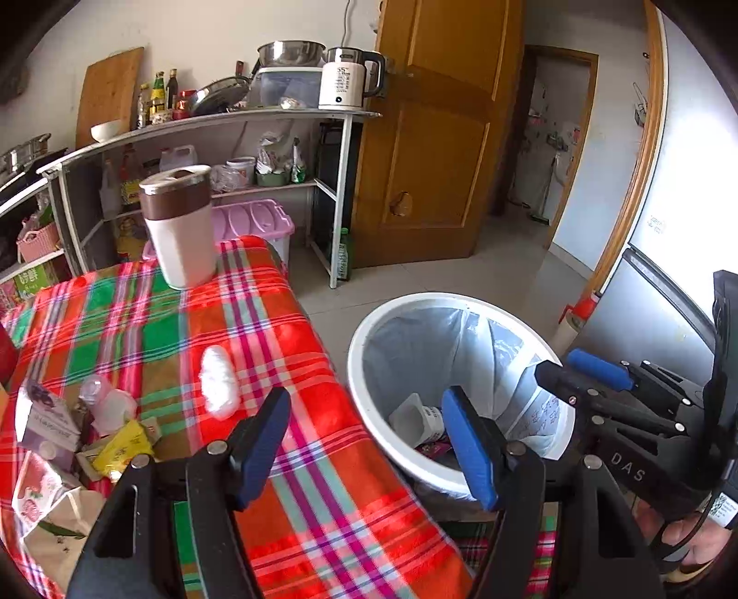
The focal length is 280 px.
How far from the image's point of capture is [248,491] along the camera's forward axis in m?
0.06

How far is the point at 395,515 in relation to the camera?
0.489 feet

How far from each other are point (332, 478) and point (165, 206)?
0.29 metres

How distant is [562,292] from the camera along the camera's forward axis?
60.90 inches

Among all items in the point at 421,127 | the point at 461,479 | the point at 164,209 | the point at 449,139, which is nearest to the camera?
the point at 461,479

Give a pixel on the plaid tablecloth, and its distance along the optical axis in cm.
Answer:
(139, 323), 23.8 cm

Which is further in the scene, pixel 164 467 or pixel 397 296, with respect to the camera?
pixel 397 296

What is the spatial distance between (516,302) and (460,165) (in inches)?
29.87

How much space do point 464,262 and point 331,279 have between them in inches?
33.16

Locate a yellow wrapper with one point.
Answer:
[121,449]

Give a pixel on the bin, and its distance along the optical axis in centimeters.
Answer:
(369, 323), 28.6 centimeters

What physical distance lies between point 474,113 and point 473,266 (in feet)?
2.85

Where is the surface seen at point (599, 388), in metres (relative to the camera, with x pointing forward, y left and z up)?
(0.116, -0.133, -0.041)

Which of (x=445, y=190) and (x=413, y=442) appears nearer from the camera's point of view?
(x=413, y=442)

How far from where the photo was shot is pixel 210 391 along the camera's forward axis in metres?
0.17

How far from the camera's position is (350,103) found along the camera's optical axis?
0.71m

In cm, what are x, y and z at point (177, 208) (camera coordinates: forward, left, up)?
(23.2, 19.4, 11.2)

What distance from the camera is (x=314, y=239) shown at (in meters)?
1.38

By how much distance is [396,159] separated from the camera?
105.4 centimetres

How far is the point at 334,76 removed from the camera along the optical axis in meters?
0.64
